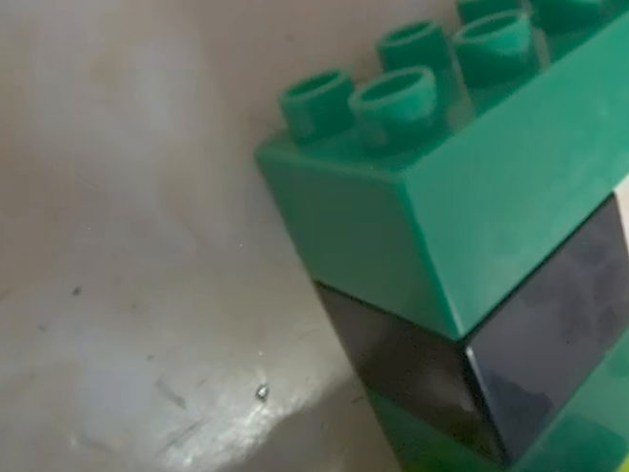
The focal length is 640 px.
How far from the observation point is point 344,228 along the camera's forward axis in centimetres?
7.6

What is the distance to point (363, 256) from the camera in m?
0.076

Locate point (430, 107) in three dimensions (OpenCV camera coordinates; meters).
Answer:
(0.013, -0.013, 0.069)

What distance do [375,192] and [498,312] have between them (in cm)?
2.0

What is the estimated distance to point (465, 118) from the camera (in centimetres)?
6.7

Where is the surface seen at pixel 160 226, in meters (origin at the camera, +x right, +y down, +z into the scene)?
(-0.016, -0.001, 0.080)

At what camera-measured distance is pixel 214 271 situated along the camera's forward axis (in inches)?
3.30

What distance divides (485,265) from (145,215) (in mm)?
38

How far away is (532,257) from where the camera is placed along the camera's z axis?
0.073 meters

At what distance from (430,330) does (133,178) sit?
0.036 m

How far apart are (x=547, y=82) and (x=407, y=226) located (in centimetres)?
2.3

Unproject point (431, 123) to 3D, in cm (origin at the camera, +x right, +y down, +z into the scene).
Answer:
(1.3, -1.2, 7.0)

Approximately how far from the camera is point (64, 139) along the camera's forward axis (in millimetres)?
73

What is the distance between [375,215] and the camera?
0.069 m

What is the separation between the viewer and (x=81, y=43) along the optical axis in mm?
73

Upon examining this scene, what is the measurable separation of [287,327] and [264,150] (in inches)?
0.90

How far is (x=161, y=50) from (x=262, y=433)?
0.047 meters

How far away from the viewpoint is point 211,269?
0.274ft
